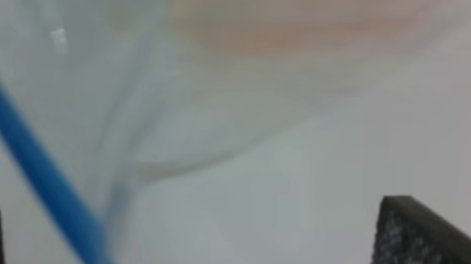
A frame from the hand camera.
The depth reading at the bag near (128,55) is 31 centimeters.
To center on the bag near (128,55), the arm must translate left.
